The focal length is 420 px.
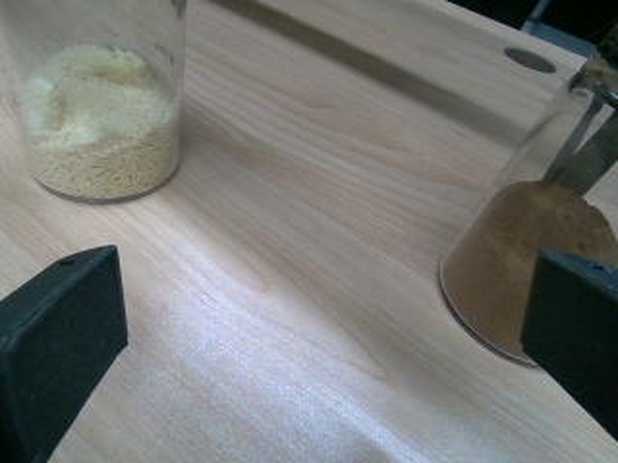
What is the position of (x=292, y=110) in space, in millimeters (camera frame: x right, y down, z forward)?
(-9, -67, 231)

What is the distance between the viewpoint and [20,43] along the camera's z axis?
0.111m

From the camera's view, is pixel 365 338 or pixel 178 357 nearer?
pixel 178 357

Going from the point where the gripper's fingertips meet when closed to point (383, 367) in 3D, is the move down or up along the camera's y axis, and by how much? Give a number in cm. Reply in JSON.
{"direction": "down", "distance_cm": 3.6}

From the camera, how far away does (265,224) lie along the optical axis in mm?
164

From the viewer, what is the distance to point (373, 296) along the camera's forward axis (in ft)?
0.502

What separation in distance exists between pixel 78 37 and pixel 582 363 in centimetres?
14.0

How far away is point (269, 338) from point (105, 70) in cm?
9.5

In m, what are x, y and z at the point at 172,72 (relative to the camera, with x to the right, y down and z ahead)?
(-0.046, -0.054, 0.140)

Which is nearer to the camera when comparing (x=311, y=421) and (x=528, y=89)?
(x=311, y=421)

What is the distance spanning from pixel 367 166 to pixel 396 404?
11.8 cm

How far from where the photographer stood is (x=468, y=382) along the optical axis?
0.138 m

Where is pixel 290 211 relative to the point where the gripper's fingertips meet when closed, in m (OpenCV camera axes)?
(-0.010, -0.015, 0.061)

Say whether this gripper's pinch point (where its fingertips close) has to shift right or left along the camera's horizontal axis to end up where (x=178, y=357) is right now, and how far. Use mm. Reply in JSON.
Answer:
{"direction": "left", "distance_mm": 40}

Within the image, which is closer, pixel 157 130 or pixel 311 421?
pixel 311 421

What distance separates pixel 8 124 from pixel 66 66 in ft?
0.254

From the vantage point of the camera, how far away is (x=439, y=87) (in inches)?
11.88

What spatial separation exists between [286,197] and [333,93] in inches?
4.20

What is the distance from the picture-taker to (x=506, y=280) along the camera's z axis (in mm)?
135

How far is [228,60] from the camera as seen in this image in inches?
10.04

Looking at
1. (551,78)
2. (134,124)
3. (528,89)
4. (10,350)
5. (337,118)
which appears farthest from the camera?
(551,78)

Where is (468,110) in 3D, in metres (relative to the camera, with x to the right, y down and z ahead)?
(0.106, -0.081, 0.285)

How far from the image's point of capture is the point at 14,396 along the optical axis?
0.053 metres

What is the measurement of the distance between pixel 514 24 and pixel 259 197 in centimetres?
199.5

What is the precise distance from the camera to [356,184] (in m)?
0.197

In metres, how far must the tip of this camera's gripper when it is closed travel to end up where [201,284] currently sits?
0.047

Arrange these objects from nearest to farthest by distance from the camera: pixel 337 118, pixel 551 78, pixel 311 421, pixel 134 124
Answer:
pixel 311 421
pixel 134 124
pixel 337 118
pixel 551 78
